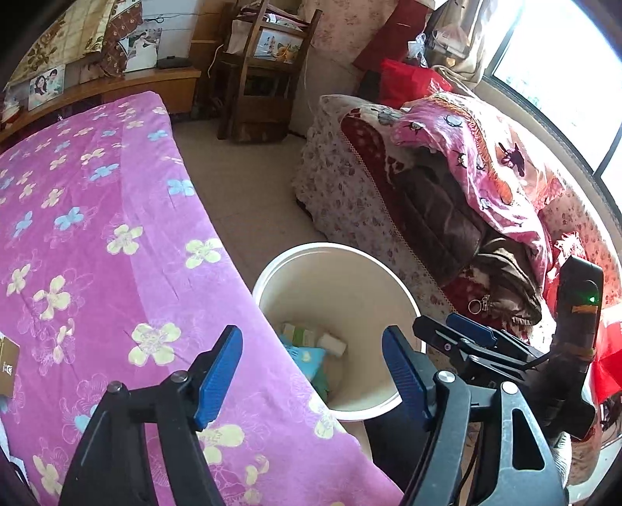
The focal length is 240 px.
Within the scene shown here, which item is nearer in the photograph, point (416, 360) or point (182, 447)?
point (182, 447)

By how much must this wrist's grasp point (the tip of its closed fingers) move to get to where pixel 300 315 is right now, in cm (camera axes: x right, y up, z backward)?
(-2.2, -6.7, -36.9)

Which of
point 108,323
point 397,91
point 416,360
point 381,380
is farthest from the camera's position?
point 397,91

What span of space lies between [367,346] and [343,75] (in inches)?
59.16

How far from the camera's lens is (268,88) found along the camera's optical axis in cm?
112.1

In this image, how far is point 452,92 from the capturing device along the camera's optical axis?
0.637 m

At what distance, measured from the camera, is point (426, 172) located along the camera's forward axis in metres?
0.467

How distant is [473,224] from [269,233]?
2.175 ft

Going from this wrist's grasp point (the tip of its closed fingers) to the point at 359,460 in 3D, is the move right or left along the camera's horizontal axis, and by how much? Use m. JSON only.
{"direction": "right", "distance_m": 0.037}

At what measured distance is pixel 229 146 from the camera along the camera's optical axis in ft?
3.780

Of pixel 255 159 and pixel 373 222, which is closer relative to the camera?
pixel 373 222

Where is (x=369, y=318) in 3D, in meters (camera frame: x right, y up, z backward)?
(0.114, -0.098, -0.446)

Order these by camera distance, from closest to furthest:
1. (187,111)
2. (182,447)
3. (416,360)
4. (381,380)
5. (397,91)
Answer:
(182,447)
(416,360)
(381,380)
(397,91)
(187,111)

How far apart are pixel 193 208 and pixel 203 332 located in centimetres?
13.6

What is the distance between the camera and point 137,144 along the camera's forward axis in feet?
0.848

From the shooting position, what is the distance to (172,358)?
137mm

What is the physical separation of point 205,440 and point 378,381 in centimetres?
32.2

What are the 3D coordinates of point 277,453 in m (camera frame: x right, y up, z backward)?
(-0.022, -0.123, -0.122)

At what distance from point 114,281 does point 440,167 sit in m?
0.603

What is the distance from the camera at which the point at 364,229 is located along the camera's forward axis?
704 millimetres

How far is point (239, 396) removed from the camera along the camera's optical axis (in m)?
0.139

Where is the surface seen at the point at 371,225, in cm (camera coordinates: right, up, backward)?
(17.7, 12.3, -67.5)

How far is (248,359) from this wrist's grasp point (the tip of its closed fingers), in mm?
60

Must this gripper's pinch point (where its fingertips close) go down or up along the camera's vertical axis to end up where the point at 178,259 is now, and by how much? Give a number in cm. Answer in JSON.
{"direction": "up", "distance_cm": 4.2}

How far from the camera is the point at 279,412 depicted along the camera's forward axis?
0.141 metres

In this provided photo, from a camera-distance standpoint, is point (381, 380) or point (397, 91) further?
point (397, 91)

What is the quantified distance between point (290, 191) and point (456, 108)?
78.1 cm
